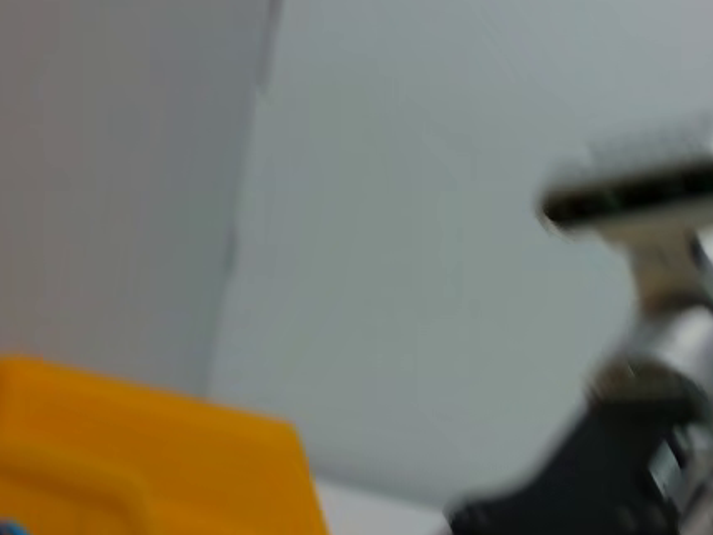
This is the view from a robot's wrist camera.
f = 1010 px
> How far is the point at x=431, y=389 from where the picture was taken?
33.9 inches.
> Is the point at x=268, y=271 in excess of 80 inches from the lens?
No.
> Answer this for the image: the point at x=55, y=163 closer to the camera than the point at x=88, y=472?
No.
